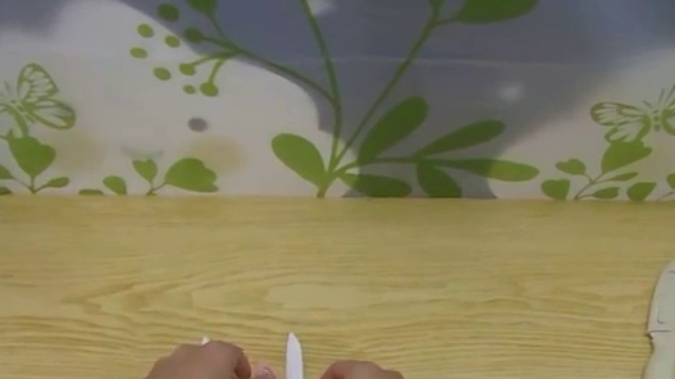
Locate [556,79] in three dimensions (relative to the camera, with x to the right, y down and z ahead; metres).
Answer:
(0.202, -0.112, 0.587)

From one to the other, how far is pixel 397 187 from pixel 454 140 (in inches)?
3.97

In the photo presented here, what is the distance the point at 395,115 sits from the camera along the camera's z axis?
24.73 inches

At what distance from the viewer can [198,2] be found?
535 mm

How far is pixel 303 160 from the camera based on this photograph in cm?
67.9

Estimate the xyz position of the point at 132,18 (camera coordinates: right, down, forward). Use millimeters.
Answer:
(-167, -156, 560)

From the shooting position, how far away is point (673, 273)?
2.022 feet

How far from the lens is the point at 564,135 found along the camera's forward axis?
0.639m

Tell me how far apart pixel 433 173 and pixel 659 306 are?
0.880 feet

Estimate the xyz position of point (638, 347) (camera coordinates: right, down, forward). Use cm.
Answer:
(27.1, 15.8, 55.2)

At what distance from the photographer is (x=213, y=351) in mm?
467

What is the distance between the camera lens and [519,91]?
0.597 meters

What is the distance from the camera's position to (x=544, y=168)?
2.200ft

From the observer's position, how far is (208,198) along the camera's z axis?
2.379 feet
